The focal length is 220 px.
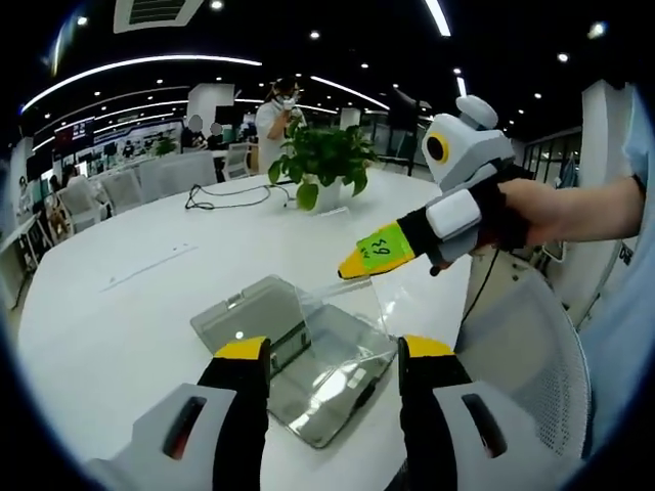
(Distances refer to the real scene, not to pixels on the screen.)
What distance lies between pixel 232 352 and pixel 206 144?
3849 millimetres

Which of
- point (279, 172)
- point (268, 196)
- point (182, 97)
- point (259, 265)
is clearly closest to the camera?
point (259, 265)

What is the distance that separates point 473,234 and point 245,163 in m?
3.155

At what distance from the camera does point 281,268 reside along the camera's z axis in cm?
41.9

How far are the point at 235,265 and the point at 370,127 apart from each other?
5.479 metres

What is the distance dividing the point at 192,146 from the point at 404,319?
3.838 metres

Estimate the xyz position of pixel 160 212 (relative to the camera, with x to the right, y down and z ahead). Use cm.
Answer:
(-66.5, -12.3, 63.0)

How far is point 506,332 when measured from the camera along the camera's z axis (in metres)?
0.205

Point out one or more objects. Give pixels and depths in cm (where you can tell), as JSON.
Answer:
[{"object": "box", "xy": [308, 358], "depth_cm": 24.8}, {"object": "grey chair", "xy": [512, 339]}]

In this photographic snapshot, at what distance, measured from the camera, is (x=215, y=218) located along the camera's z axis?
1.995 ft

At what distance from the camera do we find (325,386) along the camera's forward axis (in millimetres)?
215

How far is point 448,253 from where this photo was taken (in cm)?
13.0

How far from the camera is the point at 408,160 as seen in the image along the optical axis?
1861 millimetres

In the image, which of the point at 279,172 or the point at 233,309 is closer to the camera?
the point at 233,309

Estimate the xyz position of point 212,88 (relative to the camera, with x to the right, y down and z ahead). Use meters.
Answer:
(-2.921, -3.779, 3.600)

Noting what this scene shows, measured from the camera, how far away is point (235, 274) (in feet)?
1.266

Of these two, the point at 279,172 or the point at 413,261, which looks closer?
the point at 413,261

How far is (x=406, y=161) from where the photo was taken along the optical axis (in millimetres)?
1870
